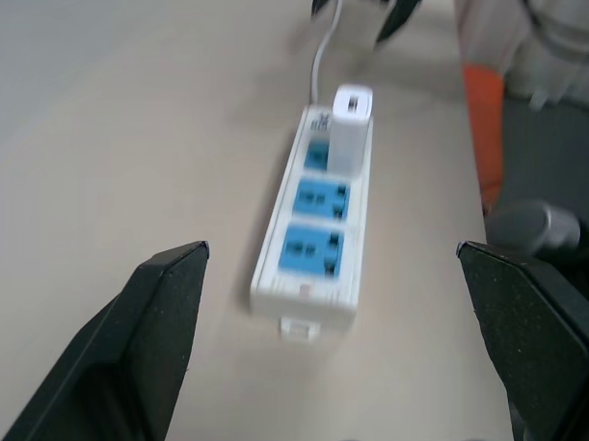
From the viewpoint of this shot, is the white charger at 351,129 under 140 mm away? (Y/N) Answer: N
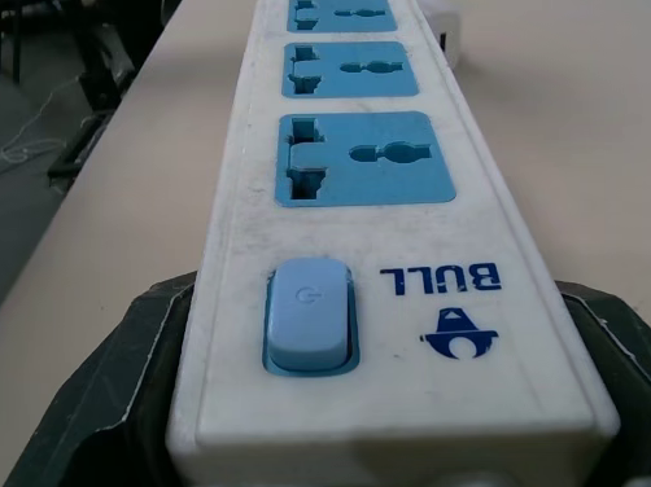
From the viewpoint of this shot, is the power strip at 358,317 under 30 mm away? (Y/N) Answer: N
